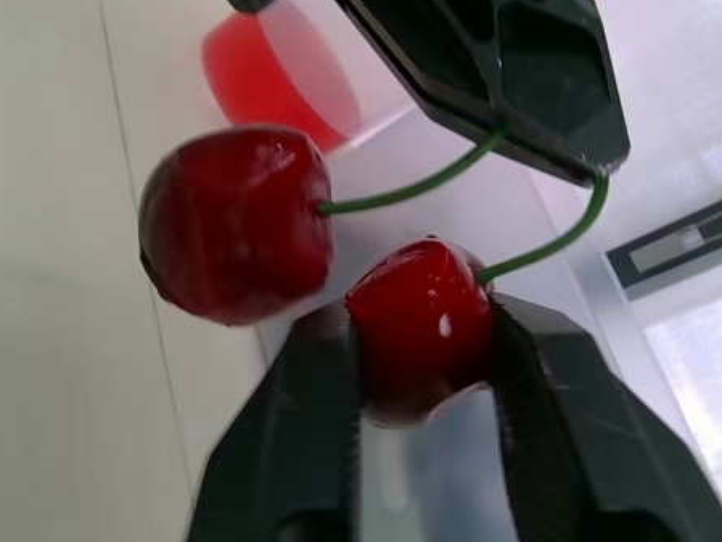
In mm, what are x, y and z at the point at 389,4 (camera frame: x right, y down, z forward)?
(4, -40, 93)

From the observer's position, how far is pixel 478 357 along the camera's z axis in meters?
0.089

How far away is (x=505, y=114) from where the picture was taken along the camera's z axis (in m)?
0.085

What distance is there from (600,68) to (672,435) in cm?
4.9

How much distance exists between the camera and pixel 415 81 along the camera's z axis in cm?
9.4

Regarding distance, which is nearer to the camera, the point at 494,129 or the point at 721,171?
the point at 494,129

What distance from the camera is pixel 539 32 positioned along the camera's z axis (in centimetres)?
8.5

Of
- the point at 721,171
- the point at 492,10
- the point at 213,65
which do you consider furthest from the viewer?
the point at 721,171

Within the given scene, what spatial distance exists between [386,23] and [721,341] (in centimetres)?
74.9

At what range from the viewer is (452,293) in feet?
0.287

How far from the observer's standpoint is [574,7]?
0.272 ft

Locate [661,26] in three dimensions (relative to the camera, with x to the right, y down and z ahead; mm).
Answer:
(367, -299, 758)

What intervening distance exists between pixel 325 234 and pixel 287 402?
0.130 feet

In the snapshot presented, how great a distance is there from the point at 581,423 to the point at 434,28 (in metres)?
0.057

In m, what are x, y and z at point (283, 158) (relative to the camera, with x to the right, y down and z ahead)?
(-0.012, -0.017, 0.097)

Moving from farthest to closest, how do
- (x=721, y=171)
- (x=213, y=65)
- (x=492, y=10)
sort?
(x=721, y=171), (x=213, y=65), (x=492, y=10)

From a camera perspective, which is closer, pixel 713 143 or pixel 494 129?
pixel 494 129

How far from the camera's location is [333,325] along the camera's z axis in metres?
0.082

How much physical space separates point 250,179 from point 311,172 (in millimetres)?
10

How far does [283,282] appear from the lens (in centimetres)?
10.0

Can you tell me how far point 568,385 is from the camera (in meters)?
0.068

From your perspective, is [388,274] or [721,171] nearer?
[388,274]
